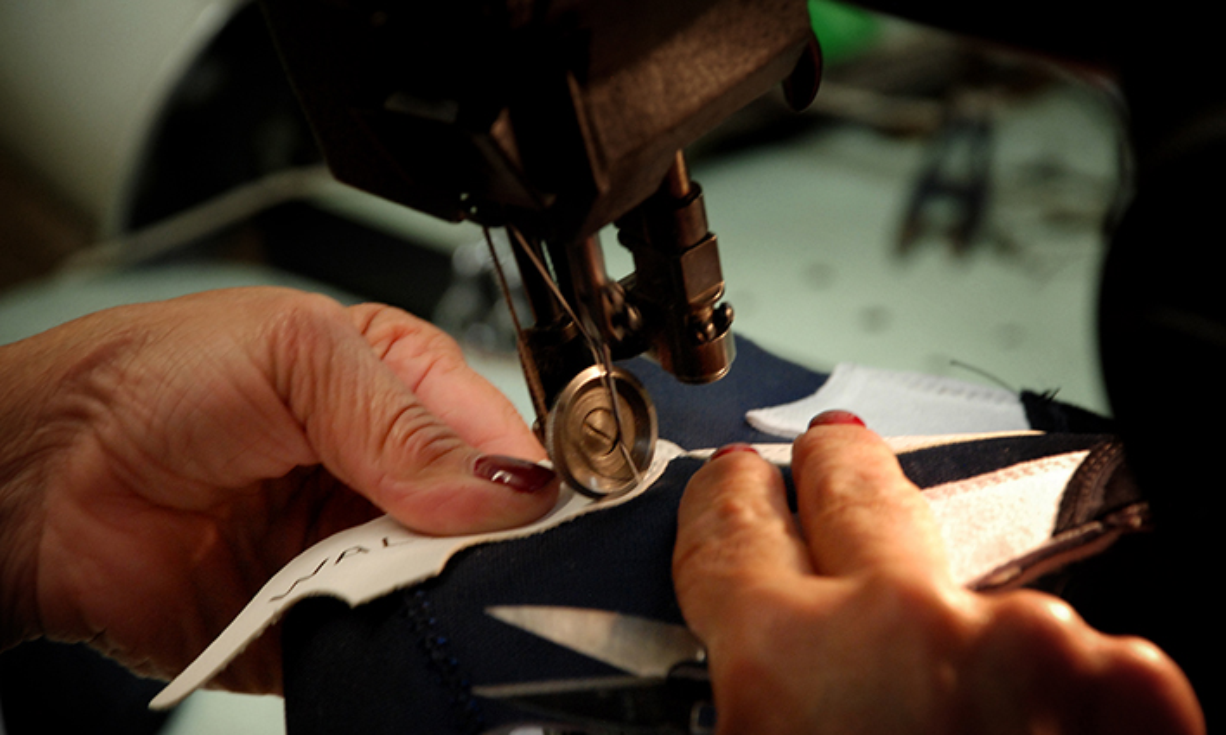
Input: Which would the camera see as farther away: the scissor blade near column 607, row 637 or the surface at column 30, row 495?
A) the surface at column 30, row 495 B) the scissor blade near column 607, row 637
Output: A) the surface at column 30, row 495
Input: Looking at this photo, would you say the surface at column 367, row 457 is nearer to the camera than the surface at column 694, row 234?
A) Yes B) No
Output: B) No
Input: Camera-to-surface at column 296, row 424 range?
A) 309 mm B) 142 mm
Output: A) 309 mm
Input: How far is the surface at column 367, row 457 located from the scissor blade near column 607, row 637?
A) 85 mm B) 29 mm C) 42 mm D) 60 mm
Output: A) 85 mm
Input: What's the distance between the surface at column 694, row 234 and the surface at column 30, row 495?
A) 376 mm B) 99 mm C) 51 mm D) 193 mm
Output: D) 193 mm
